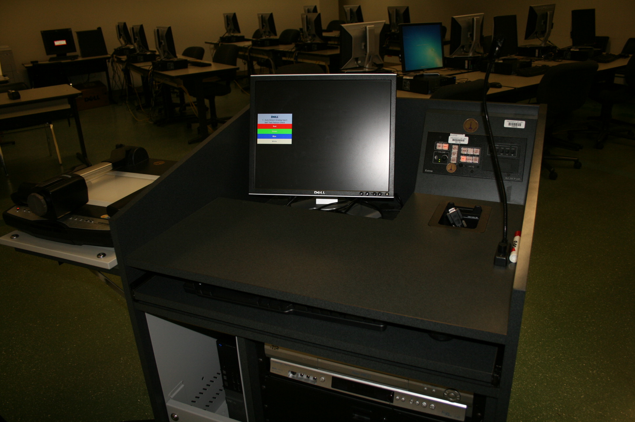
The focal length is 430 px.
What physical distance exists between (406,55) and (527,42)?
14.6 feet

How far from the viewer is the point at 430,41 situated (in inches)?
141

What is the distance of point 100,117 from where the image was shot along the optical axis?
6.15 m

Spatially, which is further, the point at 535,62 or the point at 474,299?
the point at 535,62

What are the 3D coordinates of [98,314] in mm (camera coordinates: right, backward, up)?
(-1084, -2146, -514)

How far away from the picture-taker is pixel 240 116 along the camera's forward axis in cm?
139

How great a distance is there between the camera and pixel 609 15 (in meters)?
5.56

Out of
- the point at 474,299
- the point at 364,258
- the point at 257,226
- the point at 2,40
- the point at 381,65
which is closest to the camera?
the point at 474,299

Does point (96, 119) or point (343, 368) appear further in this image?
point (96, 119)

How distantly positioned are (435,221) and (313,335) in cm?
44

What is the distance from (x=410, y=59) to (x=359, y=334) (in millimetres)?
3002

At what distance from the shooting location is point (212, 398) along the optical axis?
152cm

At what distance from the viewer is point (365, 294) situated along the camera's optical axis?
32.9 inches

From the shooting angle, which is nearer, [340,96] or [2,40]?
[340,96]

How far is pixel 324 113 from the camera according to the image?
1303 millimetres

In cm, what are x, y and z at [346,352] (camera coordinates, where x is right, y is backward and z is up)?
(6, -92, -30)

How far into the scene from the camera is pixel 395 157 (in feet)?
4.78

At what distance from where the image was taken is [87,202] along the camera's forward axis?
1297 mm

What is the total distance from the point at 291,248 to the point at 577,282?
6.06 feet

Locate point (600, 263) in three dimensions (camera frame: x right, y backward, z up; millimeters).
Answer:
(1541, -2363, -285)

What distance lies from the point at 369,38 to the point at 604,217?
2145 millimetres

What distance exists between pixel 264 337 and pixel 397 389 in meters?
0.33

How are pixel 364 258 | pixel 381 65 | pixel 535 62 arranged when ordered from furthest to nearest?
1. pixel 535 62
2. pixel 381 65
3. pixel 364 258
